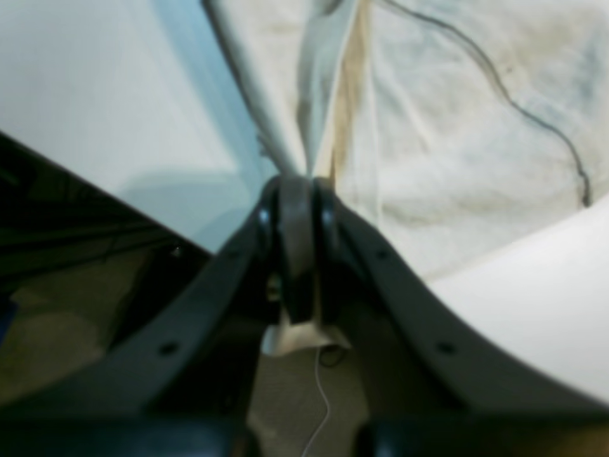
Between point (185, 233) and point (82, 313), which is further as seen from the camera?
point (82, 313)

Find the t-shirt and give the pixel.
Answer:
(441, 127)

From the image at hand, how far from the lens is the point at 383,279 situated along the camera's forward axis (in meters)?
0.07

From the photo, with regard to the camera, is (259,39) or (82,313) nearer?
(259,39)

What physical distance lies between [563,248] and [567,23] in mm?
84

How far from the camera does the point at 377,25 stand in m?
0.12

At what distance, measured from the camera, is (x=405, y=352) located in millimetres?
60

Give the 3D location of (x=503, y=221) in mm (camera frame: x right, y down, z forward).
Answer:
(79, -3, 136)

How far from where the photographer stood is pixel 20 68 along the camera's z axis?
0.13 meters

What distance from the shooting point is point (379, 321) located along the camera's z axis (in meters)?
0.07

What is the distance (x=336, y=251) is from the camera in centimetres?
9.2

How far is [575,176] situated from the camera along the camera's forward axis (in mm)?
130

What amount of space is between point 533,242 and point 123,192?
0.535ft

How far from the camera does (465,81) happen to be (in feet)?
0.40

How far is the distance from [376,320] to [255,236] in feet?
0.12

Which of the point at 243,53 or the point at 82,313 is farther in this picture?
the point at 82,313

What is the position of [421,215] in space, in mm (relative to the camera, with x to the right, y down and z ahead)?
(43, -5, 127)

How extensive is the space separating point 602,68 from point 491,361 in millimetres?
129
